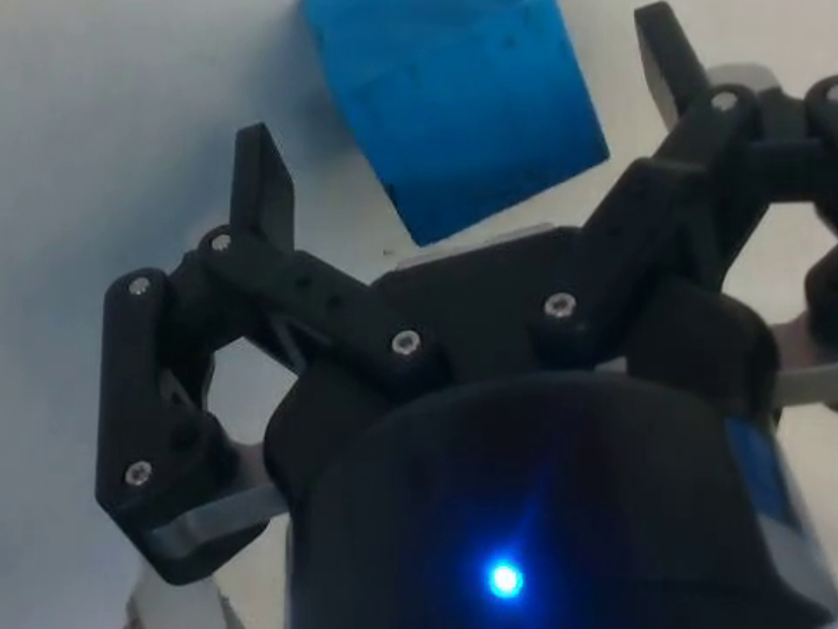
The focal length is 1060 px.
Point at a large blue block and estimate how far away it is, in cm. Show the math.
Location: (457, 68)
Edge pixels: (348, 126), (563, 18)
Size in the image = √((563 − 348)² + (126 − 18)²) = 241 px
True size ≈ 5.0 cm
Distance = focal length × true size ÷ size in the image = 1060 × 5.0 ÷ 241 = 22.0 cm
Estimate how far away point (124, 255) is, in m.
0.30
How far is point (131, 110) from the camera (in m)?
0.27
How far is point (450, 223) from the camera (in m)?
0.25
